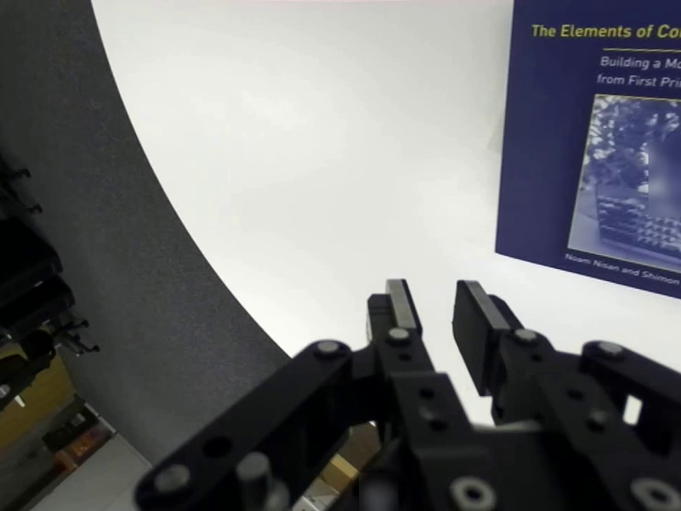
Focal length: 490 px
Tell me how far into the scene the blue book at x=659, y=167 sits, measured from the camera. In cm, please. Answer in JSON.
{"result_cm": 35.9}
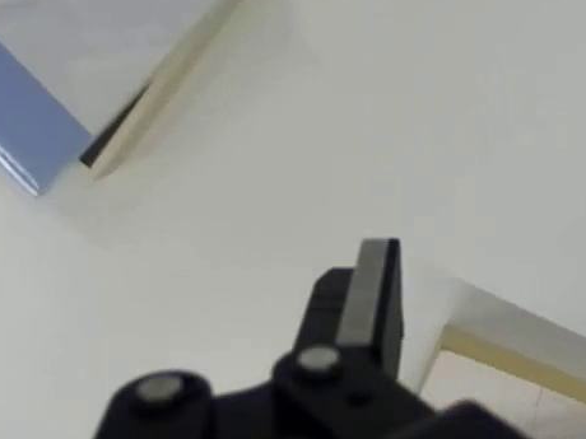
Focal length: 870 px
Tell me how far into the scene the point at x=347, y=211 sits, measured from the camera. In cm, please. Answer in JSON.
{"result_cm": 40.0}
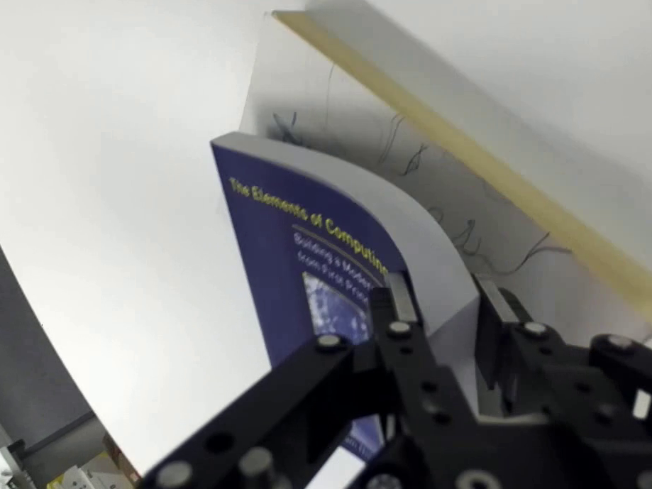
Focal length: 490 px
Tell me how far into the scene the white book at x=464, y=206 sits, measured from the camera. In cm, please. Answer in JSON.
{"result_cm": 22.8}
